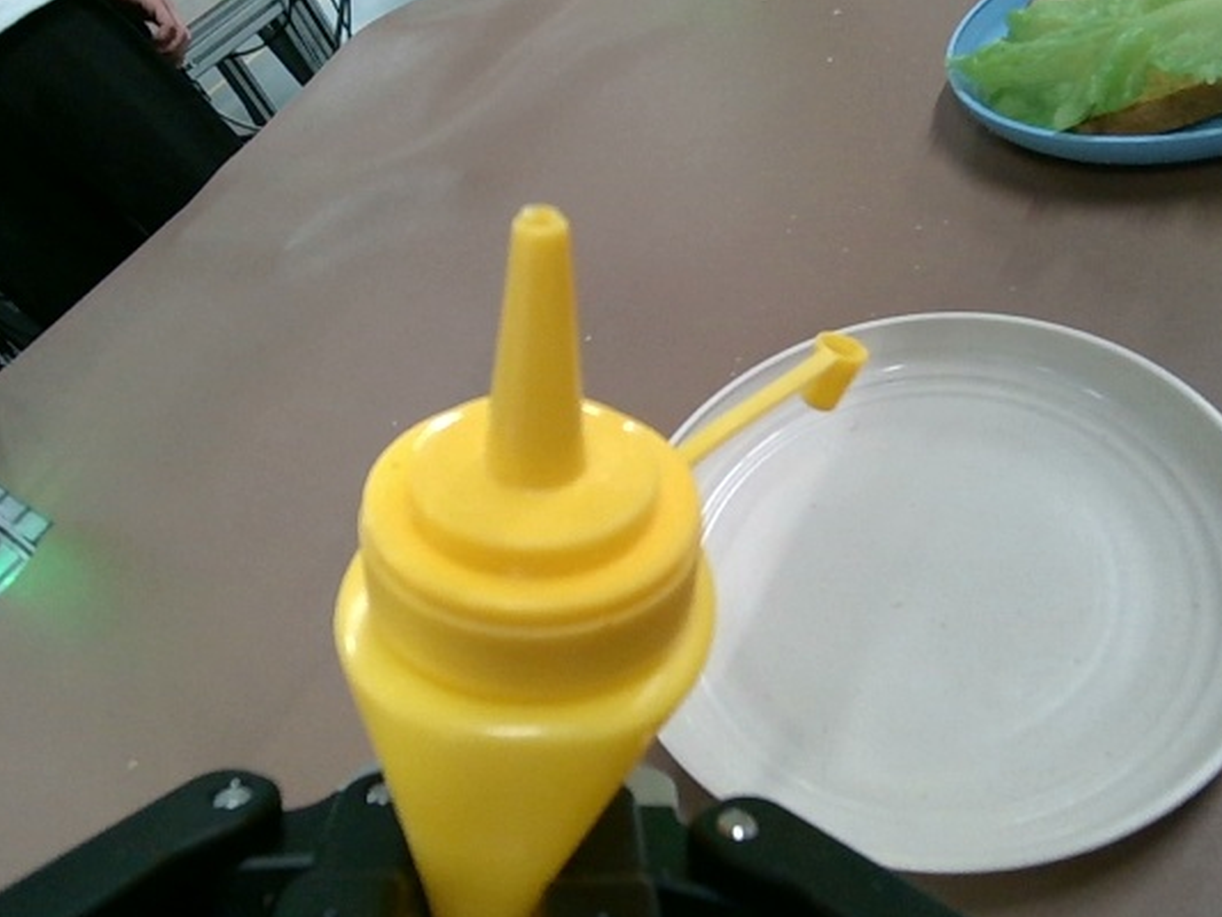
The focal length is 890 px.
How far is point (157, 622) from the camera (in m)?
0.43
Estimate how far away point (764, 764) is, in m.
0.26
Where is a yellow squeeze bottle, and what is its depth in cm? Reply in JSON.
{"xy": [528, 610], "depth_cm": 8.9}
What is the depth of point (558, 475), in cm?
9.4
